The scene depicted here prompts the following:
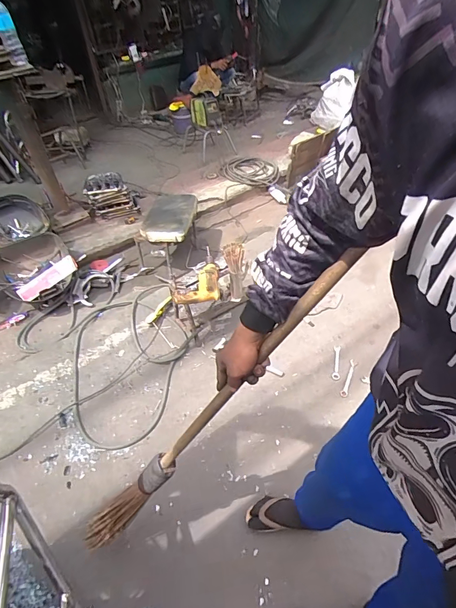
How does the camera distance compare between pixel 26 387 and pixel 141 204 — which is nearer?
pixel 26 387

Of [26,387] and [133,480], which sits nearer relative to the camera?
[133,480]

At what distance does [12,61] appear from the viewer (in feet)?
4.773

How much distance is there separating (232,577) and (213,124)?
267.7cm

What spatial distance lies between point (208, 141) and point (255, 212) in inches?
28.10

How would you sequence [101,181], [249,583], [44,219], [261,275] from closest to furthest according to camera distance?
[261,275]
[249,583]
[44,219]
[101,181]

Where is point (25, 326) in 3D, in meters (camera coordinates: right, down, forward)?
(-0.967, 0.106, 1.712)

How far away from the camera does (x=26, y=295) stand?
1695 millimetres

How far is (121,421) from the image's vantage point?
1.333 metres

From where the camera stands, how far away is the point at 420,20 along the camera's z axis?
169mm

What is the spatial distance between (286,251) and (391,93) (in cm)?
26.1

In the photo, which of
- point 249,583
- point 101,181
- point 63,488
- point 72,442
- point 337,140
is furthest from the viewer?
point 101,181

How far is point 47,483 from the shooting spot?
115.9 cm

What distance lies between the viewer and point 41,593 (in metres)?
0.957

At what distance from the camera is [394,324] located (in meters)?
1.679

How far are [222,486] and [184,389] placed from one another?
39.6 centimetres

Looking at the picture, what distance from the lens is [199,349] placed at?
1565 mm

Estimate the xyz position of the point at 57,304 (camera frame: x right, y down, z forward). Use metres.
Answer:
(-0.851, 0.004, 1.793)

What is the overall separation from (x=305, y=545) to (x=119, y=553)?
20.83 inches

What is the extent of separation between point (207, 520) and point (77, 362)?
32.28 inches

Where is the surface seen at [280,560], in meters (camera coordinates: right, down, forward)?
(0.148, 0.725, 1.015)

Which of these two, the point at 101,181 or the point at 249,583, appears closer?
the point at 249,583

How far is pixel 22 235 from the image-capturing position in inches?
76.09
